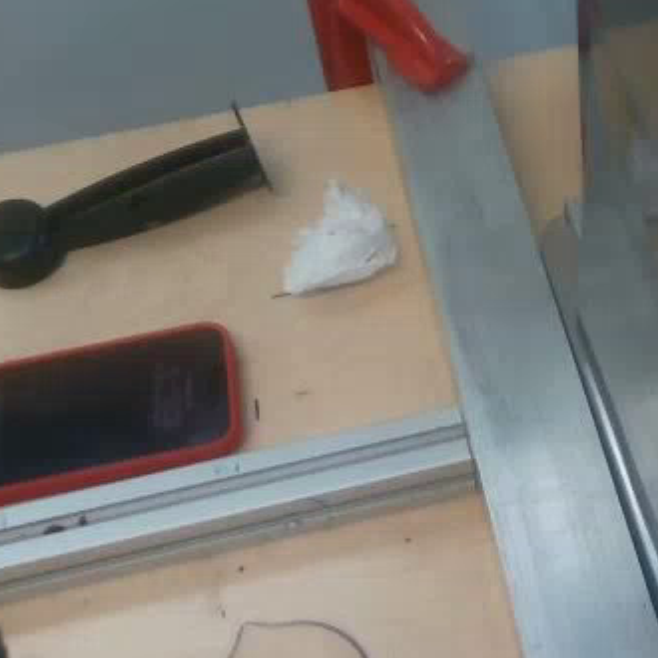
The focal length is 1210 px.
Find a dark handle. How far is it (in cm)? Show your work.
Position in the image: (196, 176)
Opposite edges: (51, 233), (255, 153)
Size in the image = sqrt((255 - 51)**2 + (233 - 153)**2) = 219 px
Actual size ~ 11.5 cm
Distance = focal length * actual size / size in the image = 1210 * 11.5 / 219 = 63.5 cm
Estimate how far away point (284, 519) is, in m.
0.530
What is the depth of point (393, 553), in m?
0.527
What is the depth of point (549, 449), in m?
0.489
